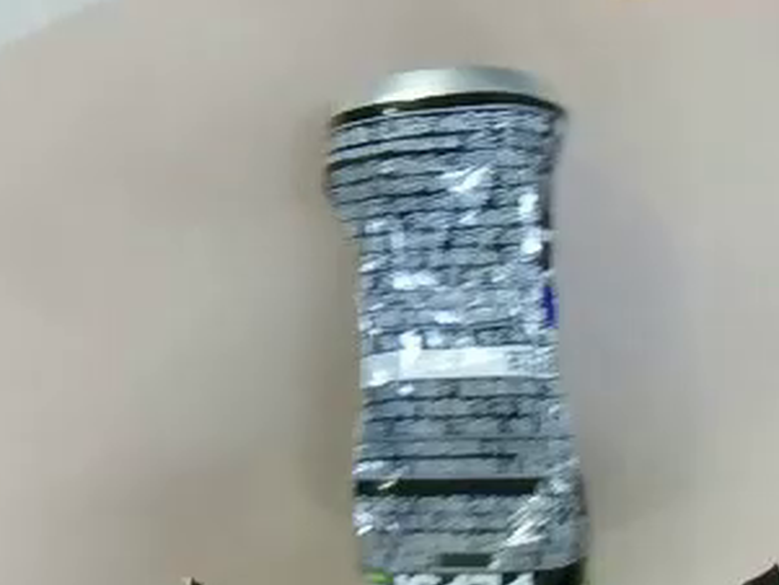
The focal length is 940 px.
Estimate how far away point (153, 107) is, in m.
0.221
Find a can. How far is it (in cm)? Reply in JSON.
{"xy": [469, 511], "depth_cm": 18.3}
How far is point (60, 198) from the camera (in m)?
0.223
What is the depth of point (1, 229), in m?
0.224
